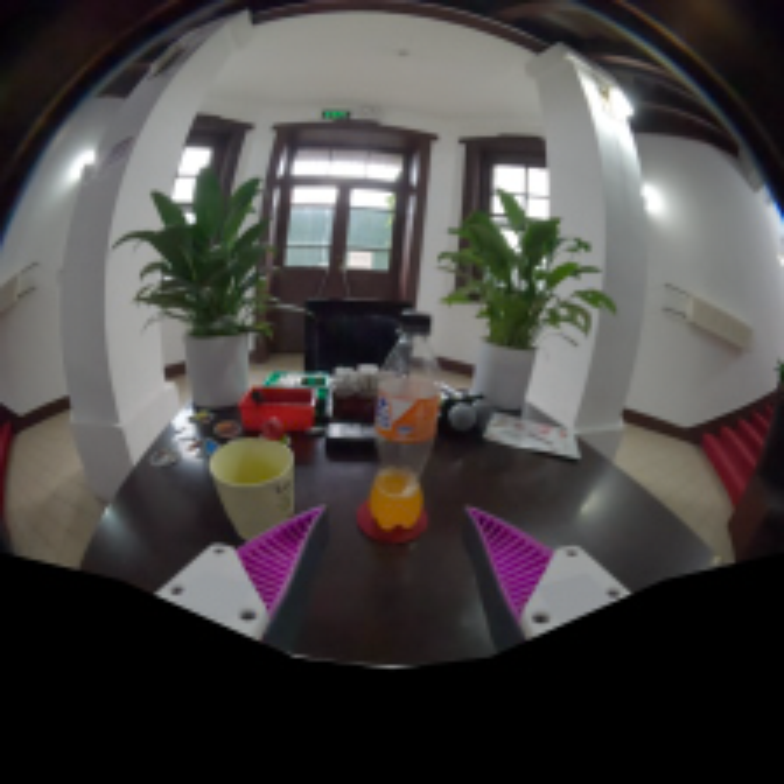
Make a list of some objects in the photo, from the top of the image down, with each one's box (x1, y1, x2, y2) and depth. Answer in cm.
1. green potted plant: [116, 168, 290, 410]; 45.8 cm
2. green potted plant: [438, 189, 616, 410]; 70.0 cm
3. black chair: [304, 298, 413, 374]; 111.7 cm
4. green plastic box: [262, 371, 329, 420]; 67.2 cm
5. red plastic box: [238, 385, 315, 430]; 52.8 cm
6. white paper sheet: [483, 413, 581, 458]; 59.2 cm
7. black box: [326, 424, 378, 458]; 50.7 cm
8. yellow cup: [210, 438, 294, 539]; 33.0 cm
9. red round coaster: [357, 500, 427, 542]; 34.0 cm

